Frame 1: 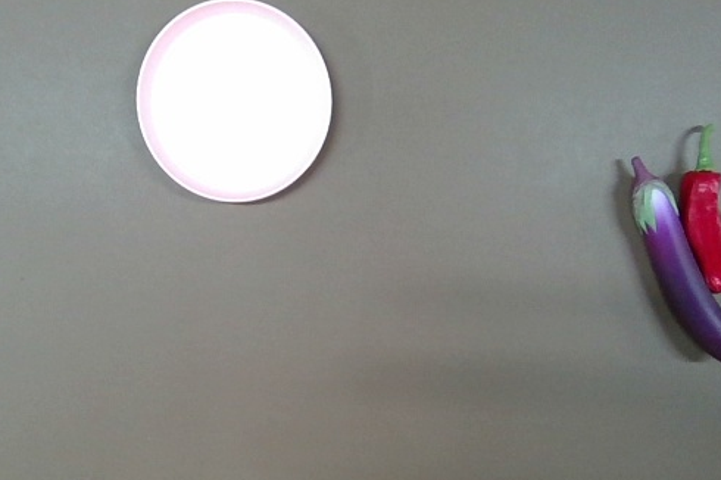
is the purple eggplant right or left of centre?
right
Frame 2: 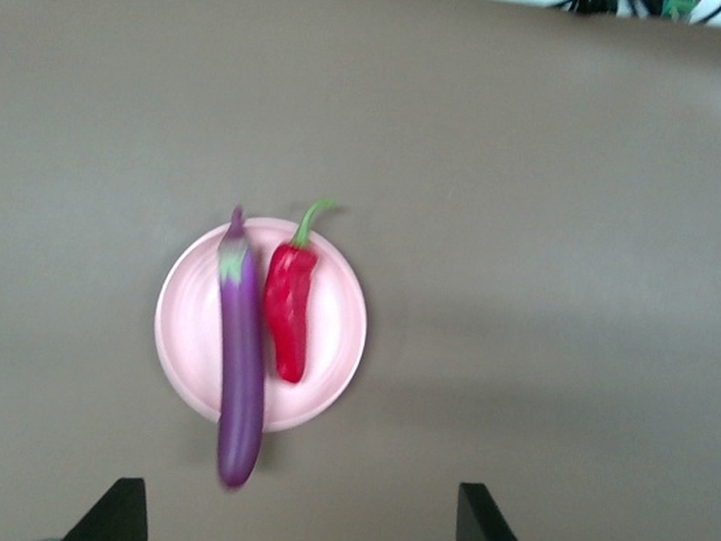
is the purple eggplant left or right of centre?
left
